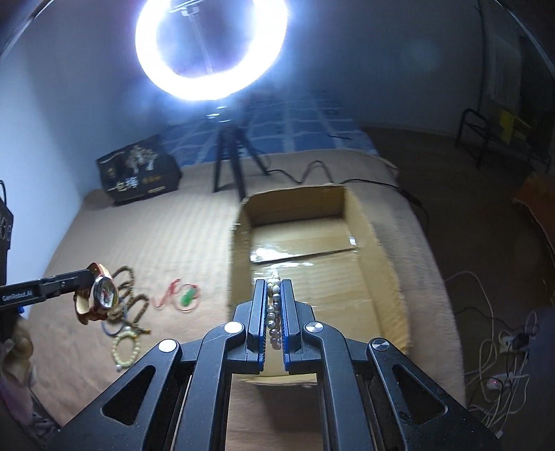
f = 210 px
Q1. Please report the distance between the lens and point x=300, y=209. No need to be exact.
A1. 35 cm.

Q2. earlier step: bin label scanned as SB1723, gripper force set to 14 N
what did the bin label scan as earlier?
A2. it scanned as SB1723

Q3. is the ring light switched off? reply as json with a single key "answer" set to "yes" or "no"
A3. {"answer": "no"}

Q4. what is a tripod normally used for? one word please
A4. support

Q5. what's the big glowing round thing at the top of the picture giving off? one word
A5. light

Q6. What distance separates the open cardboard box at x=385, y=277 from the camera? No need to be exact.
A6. 22 cm.

